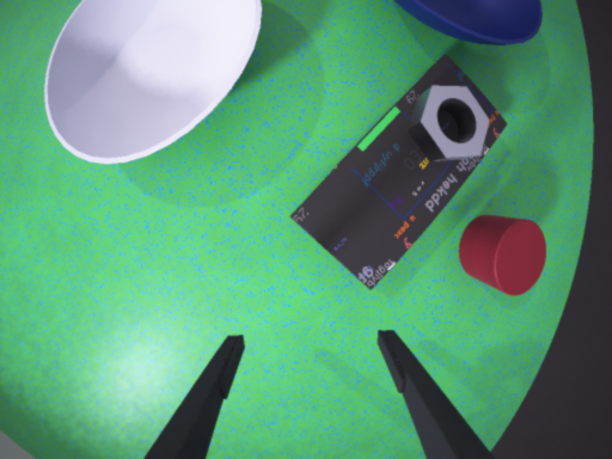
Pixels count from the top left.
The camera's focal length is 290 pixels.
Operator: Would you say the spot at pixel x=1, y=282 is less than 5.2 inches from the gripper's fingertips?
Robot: no
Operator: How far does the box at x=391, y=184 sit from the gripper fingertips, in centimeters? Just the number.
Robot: 9.2
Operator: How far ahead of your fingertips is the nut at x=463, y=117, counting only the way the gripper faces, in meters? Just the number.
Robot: 0.026
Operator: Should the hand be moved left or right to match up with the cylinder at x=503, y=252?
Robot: right
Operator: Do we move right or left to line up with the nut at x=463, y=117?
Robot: right
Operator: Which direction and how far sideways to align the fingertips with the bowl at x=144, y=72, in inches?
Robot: left by 4.5
